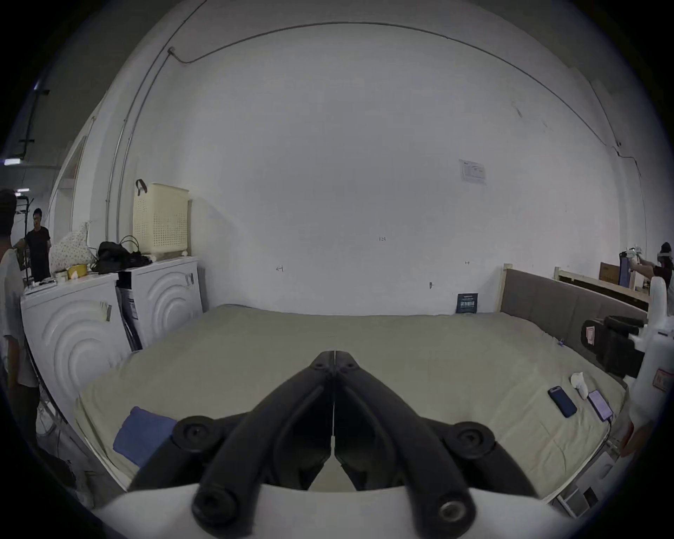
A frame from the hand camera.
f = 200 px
Seen from the camera, of the spot at 378,374 and the spot at 384,351 the further one is the spot at 384,351.
distance from the spot at 169,239 to the spot at 500,255 is roughly 231.3 cm
As far as I can tell, the spot at 359,304 is 123.9 cm from the camera.
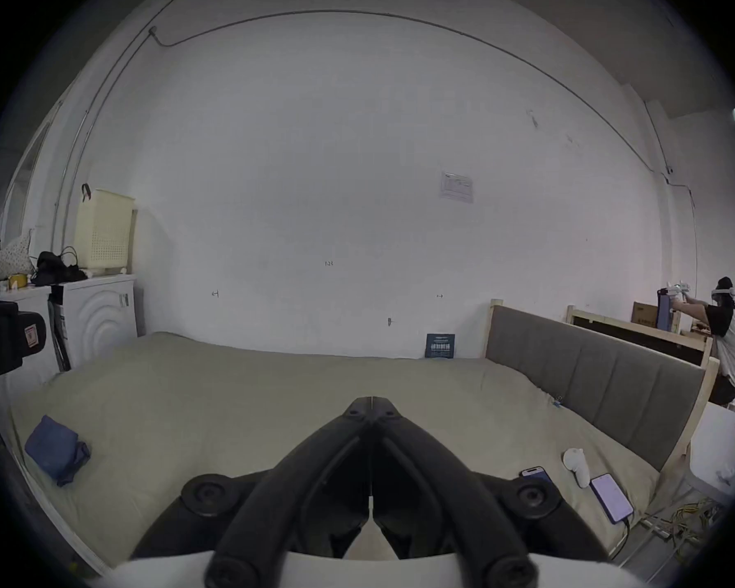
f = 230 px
Seen from the camera, of the spot at 388,207 and the spot at 299,365 the further one is the spot at 388,207.
distance from the spot at 353,222 to the spot at 299,365 is roughly 74.3 cm
As far as I can tell, the spot at 297,199 is 111.6 cm from the camera.
